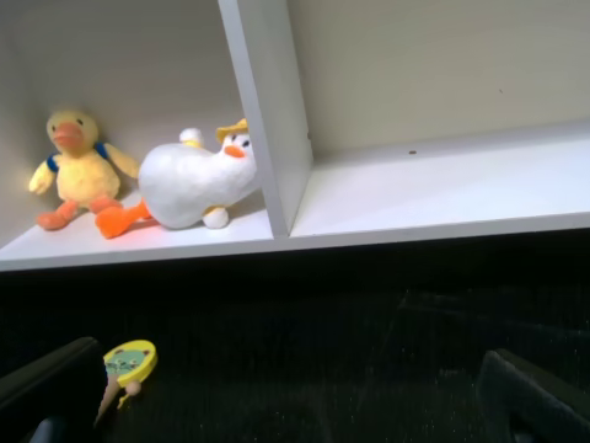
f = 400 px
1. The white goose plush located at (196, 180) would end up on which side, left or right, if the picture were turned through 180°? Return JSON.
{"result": "right"}
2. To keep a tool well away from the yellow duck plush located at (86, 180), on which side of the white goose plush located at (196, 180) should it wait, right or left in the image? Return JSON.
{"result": "right"}
